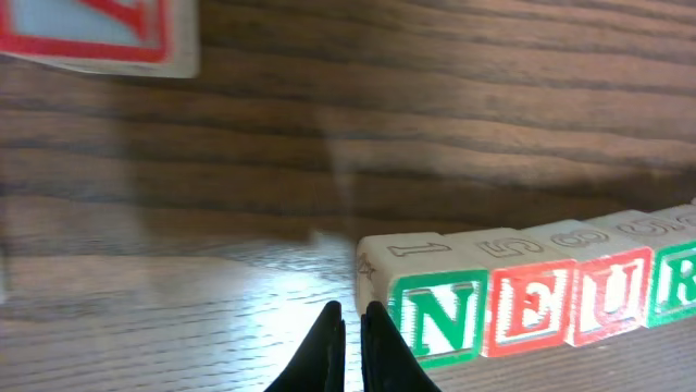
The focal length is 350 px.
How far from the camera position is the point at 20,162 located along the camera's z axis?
90mm

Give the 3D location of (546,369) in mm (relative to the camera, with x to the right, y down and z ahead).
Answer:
(88, 77, 156)

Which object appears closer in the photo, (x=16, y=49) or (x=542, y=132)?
(x=16, y=49)

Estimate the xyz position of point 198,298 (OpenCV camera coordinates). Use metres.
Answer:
(-0.047, 0.032, 0.109)

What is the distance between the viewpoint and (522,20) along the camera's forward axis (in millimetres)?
115

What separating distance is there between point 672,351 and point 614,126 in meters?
0.127

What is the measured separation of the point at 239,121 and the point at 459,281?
76 millimetres

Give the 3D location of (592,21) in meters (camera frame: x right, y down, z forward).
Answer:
(0.084, -0.061, 0.122)

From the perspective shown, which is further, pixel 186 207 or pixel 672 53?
pixel 672 53

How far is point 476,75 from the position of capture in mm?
116

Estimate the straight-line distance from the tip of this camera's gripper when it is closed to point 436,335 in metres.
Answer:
0.025

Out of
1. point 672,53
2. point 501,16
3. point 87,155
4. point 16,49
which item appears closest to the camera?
point 16,49

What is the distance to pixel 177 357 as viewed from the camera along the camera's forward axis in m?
0.112

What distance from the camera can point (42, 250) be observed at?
0.095m

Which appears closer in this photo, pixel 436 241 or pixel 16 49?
pixel 16 49

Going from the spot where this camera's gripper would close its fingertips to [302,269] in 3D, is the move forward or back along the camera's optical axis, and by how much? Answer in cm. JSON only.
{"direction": "forward", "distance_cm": 2.1}

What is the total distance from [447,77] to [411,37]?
0.057ft

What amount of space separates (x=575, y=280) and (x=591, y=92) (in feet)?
0.231

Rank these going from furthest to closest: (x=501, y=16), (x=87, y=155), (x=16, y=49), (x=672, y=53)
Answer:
(x=672, y=53) → (x=501, y=16) → (x=87, y=155) → (x=16, y=49)

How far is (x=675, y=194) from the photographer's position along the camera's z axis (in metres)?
0.151

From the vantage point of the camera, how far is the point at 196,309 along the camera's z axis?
110 mm

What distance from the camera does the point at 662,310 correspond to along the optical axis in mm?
120

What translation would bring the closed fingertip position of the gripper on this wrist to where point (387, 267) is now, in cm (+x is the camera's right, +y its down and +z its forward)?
(1.1, -1.4, 0.1)

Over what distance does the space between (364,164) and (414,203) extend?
0.074 ft

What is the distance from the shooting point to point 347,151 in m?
0.111

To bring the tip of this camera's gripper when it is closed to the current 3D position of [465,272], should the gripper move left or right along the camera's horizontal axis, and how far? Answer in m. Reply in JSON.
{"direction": "right", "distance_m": 0.032}
